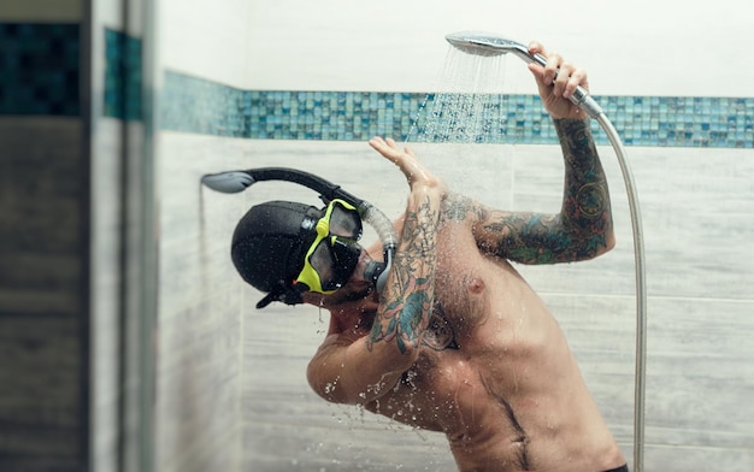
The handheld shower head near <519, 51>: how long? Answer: Roughly 1 foot.
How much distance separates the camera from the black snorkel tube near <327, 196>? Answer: Roughly 7 feet.
